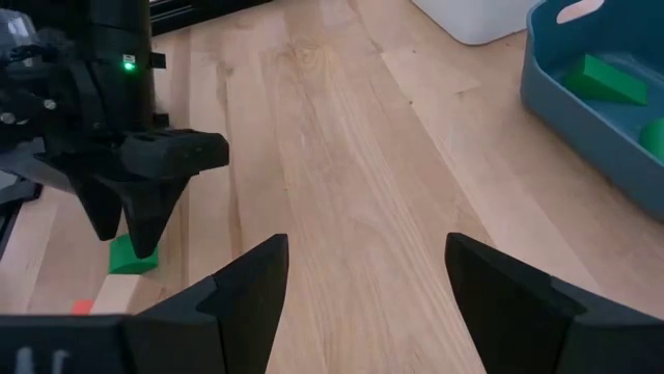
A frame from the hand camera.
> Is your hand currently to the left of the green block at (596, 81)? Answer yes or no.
yes
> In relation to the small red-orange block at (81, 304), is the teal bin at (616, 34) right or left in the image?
right
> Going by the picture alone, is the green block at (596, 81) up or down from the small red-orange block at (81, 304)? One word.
up
